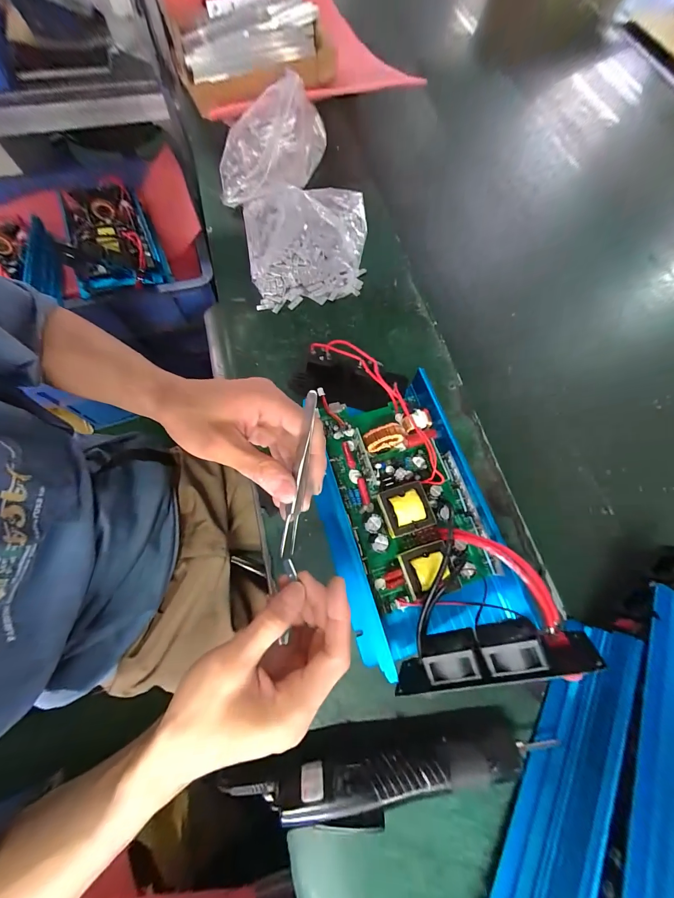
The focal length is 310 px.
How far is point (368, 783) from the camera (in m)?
0.233
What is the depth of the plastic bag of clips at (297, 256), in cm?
44.7
